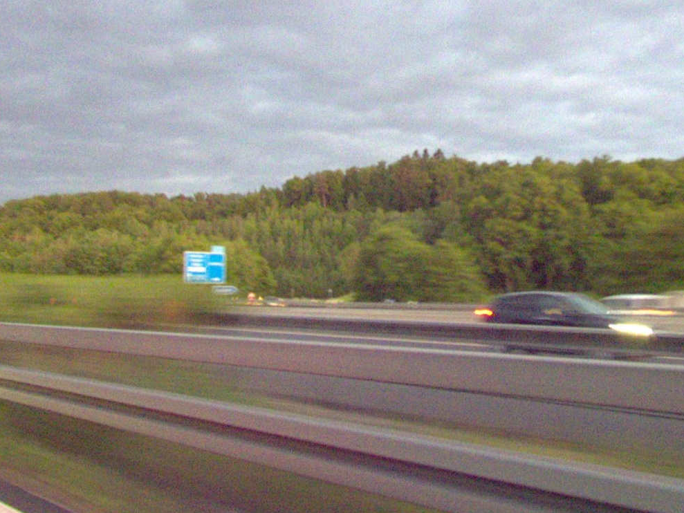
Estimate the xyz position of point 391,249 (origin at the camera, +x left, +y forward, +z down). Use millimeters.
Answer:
(-5610, 75537, -678)

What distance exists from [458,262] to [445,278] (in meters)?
2.73

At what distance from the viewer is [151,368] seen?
344 inches

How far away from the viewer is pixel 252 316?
8.80 m

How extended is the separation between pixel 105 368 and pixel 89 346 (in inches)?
123

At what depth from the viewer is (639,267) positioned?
5519 cm

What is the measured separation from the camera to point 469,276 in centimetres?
6885

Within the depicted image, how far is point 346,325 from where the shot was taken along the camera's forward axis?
24.5 ft

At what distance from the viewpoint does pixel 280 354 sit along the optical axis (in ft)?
27.4

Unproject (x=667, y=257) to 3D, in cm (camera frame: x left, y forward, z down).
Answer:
(-2571, 5294, 6)

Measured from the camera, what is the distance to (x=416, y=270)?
72.8 m

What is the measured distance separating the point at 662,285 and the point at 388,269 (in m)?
30.5

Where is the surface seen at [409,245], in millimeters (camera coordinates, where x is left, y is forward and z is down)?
(-7795, 77840, -1172)

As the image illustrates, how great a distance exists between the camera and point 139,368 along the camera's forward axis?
29.0ft

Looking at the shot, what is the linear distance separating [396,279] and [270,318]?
66394 millimetres

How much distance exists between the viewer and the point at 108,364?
28.7ft

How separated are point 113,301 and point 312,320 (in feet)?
8.47
